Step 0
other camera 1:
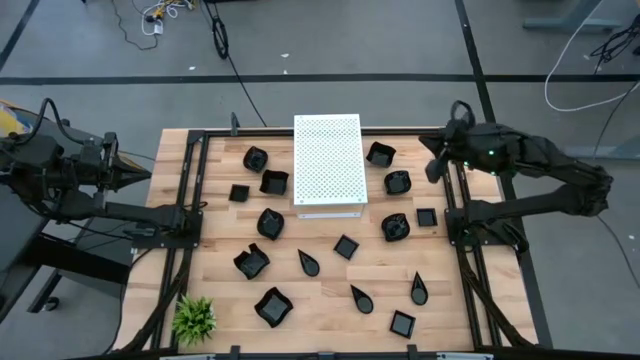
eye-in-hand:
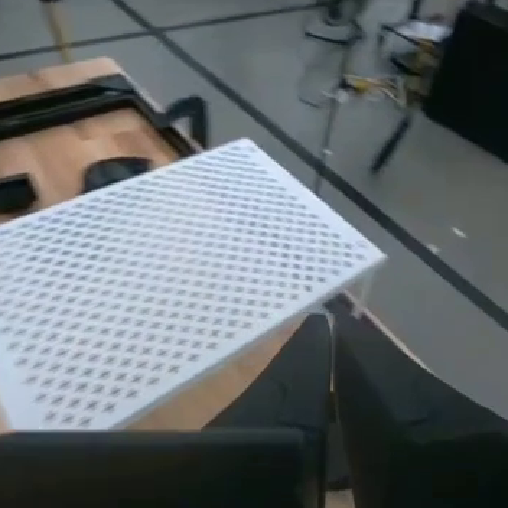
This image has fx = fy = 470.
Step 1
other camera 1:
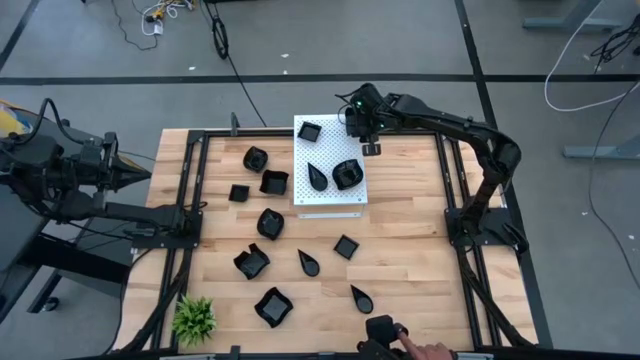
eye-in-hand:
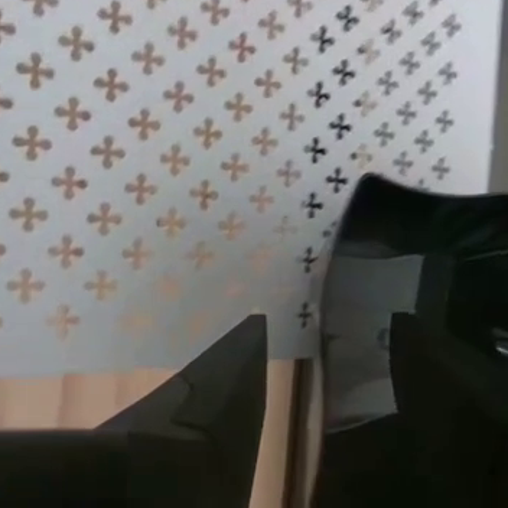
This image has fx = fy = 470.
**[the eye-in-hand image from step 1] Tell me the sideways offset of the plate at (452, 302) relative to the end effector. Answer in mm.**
The off-center distance of the plate at (452, 302) from the gripper centerline is 38 mm right.

